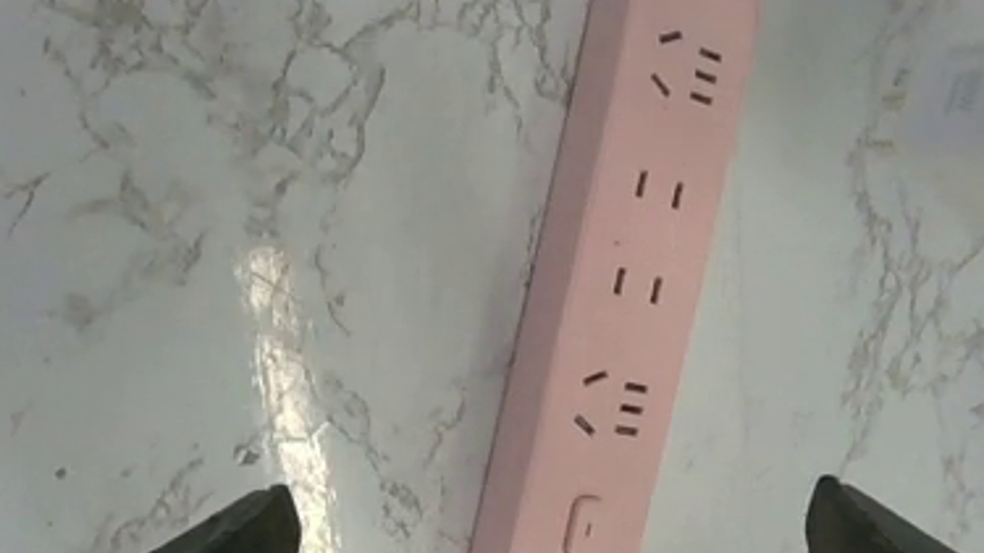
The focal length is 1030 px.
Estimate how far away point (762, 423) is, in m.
0.370
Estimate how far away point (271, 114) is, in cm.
25.9
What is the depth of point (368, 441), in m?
0.287
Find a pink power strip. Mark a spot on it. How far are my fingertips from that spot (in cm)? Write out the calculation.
Where the fingertips would meet: at (549, 502), depth ≈ 14.9 cm
Pink power strip: at (646, 148), depth ≈ 28.9 cm
Forward = object depth - fingertip depth = 28.9 - 14.9 = 14.0 cm
Right of the fingertips ≈ 2.6 cm
Down from the fingertips ≈ -8.2 cm
Straight-line distance = √(forward² + right² + down²) = √(14.0² + 2.6² + (-8.2)²) = 16.4 cm
